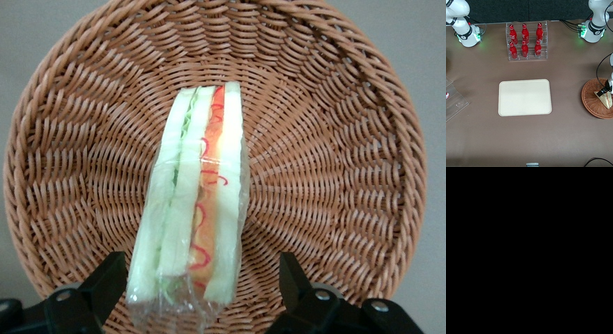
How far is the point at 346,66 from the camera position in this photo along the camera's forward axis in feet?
0.59

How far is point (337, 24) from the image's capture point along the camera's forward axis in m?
0.17

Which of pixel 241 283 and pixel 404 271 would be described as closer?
pixel 404 271

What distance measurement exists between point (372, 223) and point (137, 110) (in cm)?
20.5

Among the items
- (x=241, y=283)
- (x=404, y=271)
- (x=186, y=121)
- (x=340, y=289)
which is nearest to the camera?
(x=186, y=121)

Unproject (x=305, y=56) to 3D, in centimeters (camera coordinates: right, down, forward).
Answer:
(5.8, -8.3, 19.4)

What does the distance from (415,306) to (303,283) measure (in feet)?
0.72

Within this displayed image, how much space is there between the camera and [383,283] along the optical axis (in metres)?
0.19

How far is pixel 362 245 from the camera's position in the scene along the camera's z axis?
20.9 centimetres

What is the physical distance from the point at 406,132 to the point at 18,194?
0.27m

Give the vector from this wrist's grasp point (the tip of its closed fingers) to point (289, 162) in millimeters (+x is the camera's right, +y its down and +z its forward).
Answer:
(65, -59, 58)

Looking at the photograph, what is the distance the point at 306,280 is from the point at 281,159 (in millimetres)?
119

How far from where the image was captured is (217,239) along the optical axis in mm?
129

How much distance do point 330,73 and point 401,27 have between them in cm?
9.2

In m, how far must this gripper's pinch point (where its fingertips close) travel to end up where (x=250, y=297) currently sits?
0.10

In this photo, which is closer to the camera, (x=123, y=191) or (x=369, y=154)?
(x=369, y=154)

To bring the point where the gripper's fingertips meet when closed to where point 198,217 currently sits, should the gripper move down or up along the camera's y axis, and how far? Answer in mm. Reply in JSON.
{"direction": "up", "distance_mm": 30}

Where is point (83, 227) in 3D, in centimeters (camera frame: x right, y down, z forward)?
(-11.9, 4.8, 22.8)

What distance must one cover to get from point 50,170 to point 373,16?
287mm

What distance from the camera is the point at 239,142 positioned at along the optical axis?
0.15 metres

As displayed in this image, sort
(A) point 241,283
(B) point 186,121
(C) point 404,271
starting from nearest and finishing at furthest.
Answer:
(B) point 186,121 < (C) point 404,271 < (A) point 241,283

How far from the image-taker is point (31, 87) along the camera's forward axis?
0.18m

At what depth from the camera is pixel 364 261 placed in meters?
0.21

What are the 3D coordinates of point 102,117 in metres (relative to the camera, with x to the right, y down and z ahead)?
(-0.100, -0.043, 0.220)

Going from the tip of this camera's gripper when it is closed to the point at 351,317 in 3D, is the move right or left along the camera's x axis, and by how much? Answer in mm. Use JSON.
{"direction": "right", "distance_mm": 59}

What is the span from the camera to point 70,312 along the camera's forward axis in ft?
0.31

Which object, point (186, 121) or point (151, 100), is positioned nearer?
point (186, 121)
